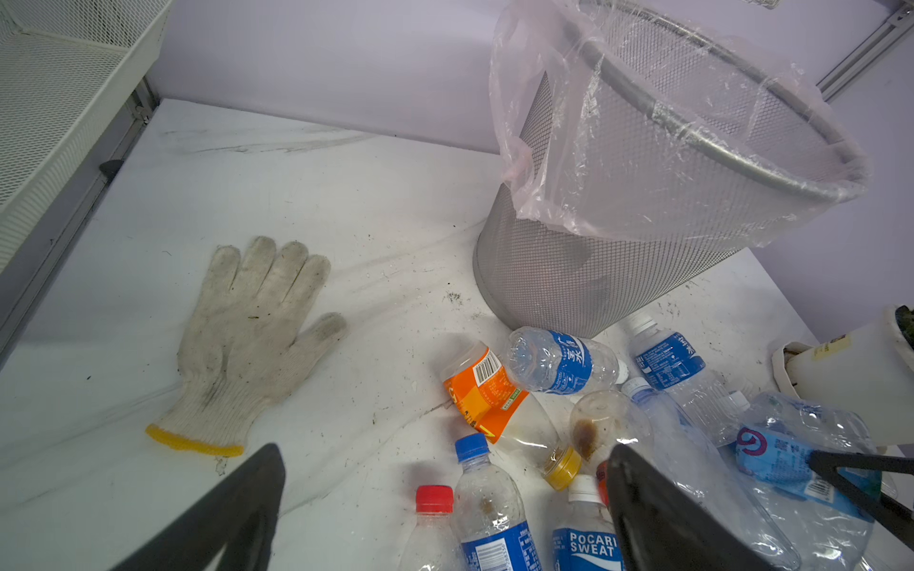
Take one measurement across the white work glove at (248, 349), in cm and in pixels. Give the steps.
Actual size ≈ 12.5 cm
Edges: (187, 326), (309, 373)
Size in pixels = √((309 − 187)² + (373 − 326)²) = 131 px
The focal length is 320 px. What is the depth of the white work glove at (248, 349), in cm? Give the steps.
Depth = focal length × actual size ÷ size in pixels = 320 × 12.5 ÷ 131 = 30.5 cm
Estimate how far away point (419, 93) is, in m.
0.548
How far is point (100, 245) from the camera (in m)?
0.339
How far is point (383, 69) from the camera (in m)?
0.514
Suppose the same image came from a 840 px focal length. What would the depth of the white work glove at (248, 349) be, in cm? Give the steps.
Depth = focal length × actual size ÷ size in pixels = 840 × 12.5 ÷ 131 = 80.2 cm
